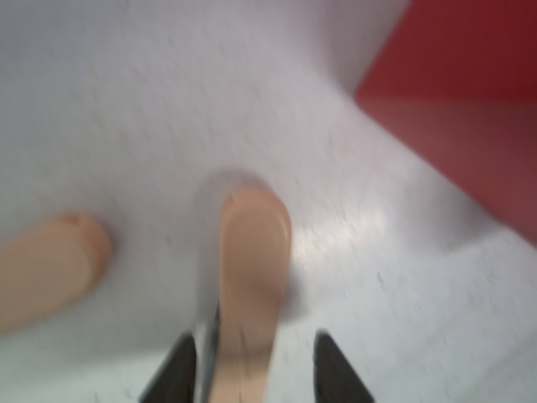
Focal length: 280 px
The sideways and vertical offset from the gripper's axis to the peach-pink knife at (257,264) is 0.4 centimeters to the right and 3.0 centimeters up.
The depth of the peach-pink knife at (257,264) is 8.4 centimeters.
